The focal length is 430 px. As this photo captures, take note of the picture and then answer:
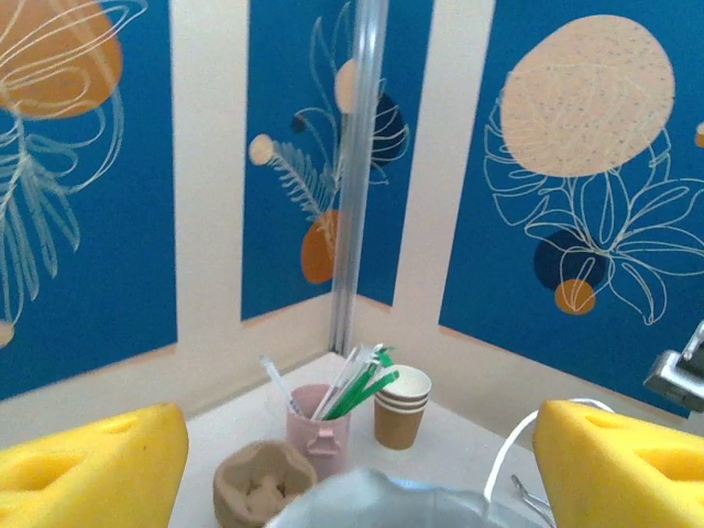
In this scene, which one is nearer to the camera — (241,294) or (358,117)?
(241,294)

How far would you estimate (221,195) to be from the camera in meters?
0.690

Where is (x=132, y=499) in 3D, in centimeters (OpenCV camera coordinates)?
(-3.8, 4.1, 7.4)

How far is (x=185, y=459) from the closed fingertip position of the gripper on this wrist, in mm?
39

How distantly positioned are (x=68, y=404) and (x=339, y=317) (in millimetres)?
553

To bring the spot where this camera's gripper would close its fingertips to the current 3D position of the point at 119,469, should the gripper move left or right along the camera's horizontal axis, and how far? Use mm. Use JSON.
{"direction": "left", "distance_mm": 40}

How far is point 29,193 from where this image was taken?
488 mm

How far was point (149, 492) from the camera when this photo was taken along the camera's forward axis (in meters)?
0.080

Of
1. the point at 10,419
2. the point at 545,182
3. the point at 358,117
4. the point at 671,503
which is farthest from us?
the point at 358,117

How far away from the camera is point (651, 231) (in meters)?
0.626

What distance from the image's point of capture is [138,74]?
1.791ft

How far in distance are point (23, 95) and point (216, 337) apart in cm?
44.3

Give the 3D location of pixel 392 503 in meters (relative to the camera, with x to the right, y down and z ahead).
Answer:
(0.026, 0.158, 0.283)

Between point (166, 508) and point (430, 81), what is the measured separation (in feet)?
2.729

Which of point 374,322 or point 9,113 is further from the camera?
point 374,322

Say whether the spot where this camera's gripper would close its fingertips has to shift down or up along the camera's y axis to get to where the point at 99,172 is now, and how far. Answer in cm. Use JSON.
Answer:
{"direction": "up", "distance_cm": 15.0}

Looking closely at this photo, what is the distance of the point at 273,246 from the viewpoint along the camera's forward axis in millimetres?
808

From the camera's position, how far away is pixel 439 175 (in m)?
0.821

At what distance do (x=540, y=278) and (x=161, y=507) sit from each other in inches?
29.23

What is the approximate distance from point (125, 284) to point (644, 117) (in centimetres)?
77.3

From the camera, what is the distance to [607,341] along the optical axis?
683 millimetres

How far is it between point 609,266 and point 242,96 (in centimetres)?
63.1

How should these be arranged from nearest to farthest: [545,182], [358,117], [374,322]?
[545,182] < [358,117] < [374,322]

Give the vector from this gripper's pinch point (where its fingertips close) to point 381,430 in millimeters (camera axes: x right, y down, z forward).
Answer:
(43, 228, 583)

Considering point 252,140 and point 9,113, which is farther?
point 252,140

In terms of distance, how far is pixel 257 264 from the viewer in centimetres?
78.9

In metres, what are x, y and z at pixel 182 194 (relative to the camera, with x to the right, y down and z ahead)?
(-0.252, -0.102, 0.637)
